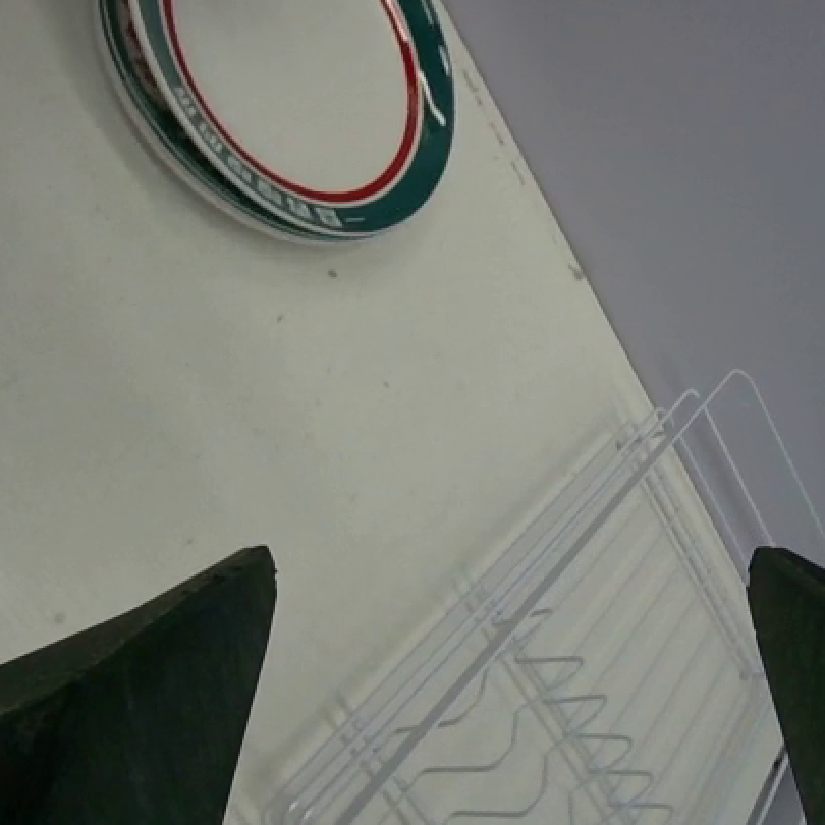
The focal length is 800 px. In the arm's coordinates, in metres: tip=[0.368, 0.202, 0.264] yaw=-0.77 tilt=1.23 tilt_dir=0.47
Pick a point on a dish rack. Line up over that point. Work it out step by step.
Dish rack: pixel (563, 760)
Where the gripper would land: (87, 619)
Offset right in the image ≈ 0.294 m
Offset up in the image ≈ -0.082 m
Image right, in the arm's axes = (cos(yaw), sin(yaw)) = (cos(-0.77), sin(-0.77)) = (0.718, -0.696)
Image up, in the arm's axes = (-sin(yaw), cos(yaw)) = (0.696, 0.718)
Move = offset right × image right + offset up × image up = 0.294 × (0.718, -0.696) + (-0.082) × (0.696, 0.718) = (0.154, -0.263) m
Goal = tip + move = (0.368, 0.202) + (0.154, -0.263) = (0.522, -0.061) m
Length of the move = √(0.154² + (-0.263)²) = 0.305 m
Lined up before moving (within 0.02 m)? 0.305 ≥ 0.02, so no
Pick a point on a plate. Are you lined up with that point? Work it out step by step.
Plate: pixel (300, 64)
Where the gripper would land: (87, 619)
Offset right in the image ≈ 0.074 m
Offset up in the image ≈ 0.321 m
Image right, in the arm's axes = (cos(yaw), sin(yaw)) = (cos(-0.77), sin(-0.77)) = (0.718, -0.696)
Image up, in the arm's axes = (-sin(yaw), cos(yaw)) = (0.696, 0.718)
Move = offset right × image right + offset up × image up = 0.074 × (0.718, -0.696) + 0.321 × (0.696, 0.718) = (0.277, 0.179) m
Goal = tip + move = (0.368, 0.202) + (0.277, 0.179) = (0.645, 0.381) m
Length of the move = √(0.277² + 0.179²) = 0.330 m
Lined up (within 0.02 m)? 0.330 ≥ 0.02, so no
